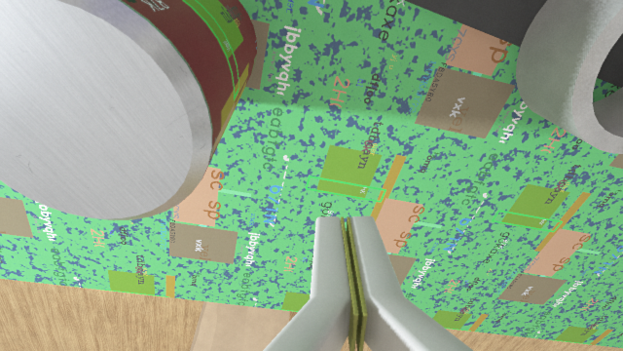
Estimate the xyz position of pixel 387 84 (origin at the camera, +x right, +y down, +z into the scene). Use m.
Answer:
(0.048, -0.057, 0.199)

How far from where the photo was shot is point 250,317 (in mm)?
1078

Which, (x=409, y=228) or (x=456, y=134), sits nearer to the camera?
(x=456, y=134)

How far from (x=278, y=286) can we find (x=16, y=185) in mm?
238

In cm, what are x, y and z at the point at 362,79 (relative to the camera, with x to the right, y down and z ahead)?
(3.2, -6.0, 19.7)

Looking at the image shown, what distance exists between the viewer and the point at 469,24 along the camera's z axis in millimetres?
181

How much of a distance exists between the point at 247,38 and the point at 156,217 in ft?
0.543

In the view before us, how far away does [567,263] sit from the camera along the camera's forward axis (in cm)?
29.5

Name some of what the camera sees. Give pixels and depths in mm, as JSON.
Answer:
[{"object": "can", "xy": [118, 99], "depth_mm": 75}]

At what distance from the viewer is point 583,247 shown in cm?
28.4

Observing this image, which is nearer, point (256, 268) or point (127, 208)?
point (127, 208)

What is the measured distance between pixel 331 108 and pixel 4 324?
177.2 centimetres

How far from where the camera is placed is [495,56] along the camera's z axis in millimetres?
193

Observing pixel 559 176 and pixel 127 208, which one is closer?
pixel 127 208

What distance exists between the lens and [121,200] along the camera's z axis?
0.298 feet

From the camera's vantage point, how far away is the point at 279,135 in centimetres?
21.5

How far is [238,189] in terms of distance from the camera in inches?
9.34

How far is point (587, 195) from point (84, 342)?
178.4cm
